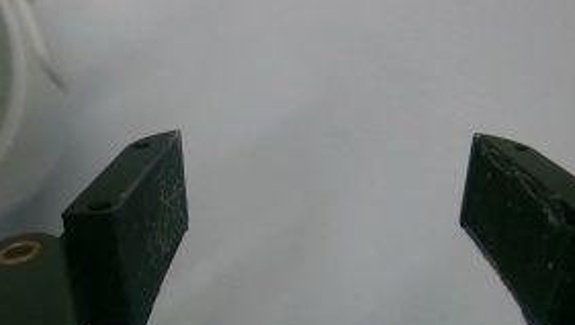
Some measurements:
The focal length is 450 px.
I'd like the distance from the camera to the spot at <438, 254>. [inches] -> 7.2 in
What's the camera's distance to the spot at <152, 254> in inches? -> 3.5 in
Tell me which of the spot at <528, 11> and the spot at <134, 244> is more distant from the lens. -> the spot at <528, 11>
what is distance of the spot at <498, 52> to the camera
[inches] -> 9.0 in
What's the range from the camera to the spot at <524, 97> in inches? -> 8.7 in
